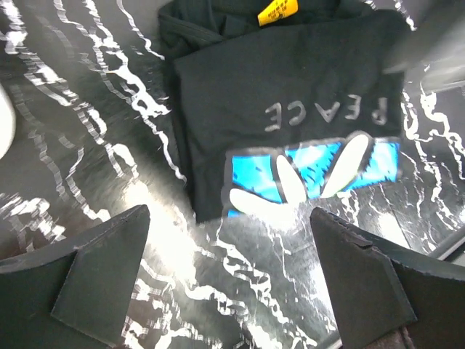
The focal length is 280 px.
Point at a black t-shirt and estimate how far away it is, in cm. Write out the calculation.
Location: (286, 107)
Edge pixels: (284, 19), (284, 202)
Apparent size = 202 - 19 = 183 px
True size: about 19.9 cm
Distance from the camera = focal length * true size / apparent size = 280 * 19.9 / 183 = 30.4 cm
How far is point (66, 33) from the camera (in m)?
0.270
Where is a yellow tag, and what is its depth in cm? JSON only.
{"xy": [273, 11], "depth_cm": 28.9}
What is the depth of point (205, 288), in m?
0.346
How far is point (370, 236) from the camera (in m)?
0.103
